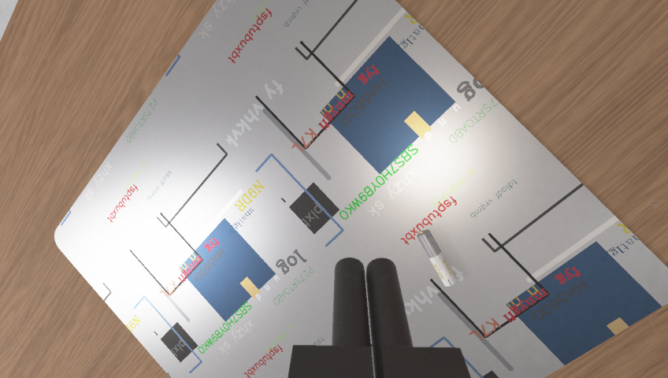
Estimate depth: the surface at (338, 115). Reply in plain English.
Roughly 27.5 cm.
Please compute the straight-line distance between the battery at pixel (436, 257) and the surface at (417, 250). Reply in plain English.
Around 1.8 cm.
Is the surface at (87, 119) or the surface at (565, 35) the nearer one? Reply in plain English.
The surface at (565, 35), by the look of it.
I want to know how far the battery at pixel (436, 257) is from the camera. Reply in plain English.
The battery at pixel (436, 257) sits about 26.2 cm away.
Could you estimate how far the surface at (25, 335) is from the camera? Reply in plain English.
Looks like 41.3 cm.
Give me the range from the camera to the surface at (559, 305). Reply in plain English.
Roughly 25.5 cm from the viewpoint.
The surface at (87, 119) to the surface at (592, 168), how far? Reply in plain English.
Estimated: 43.0 cm.
